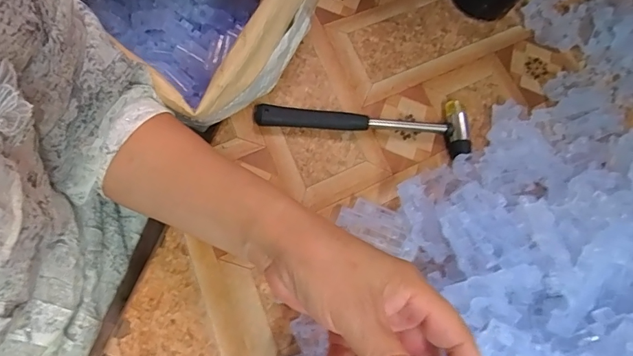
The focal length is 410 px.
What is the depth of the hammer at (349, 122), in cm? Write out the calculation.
Opposite edges: (257, 125), (468, 121)
True size parallel to the image plane ≈ 20.3 cm
Size in pixels = √((468 - 257)² + (125 - 121)²) = 211 px
Depth = focal length · true size / size in pixels = 410 · 20.3 / 211 = 39.4 cm
